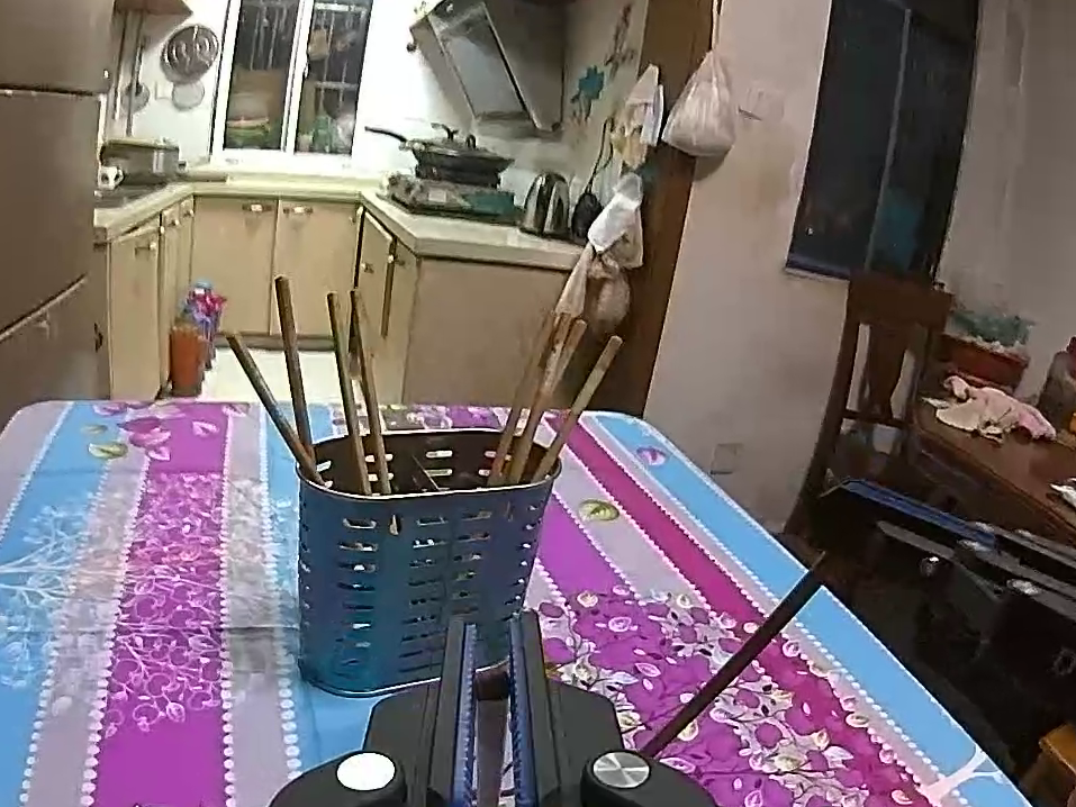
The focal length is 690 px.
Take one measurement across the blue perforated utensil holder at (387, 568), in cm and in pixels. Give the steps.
True size ≈ 13.8 cm
Opposite edges: (299, 562), (533, 562)
Apparent size = 533 - 299 = 234 px
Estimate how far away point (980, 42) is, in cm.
167.1
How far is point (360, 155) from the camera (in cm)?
343.4
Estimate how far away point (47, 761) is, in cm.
30.2
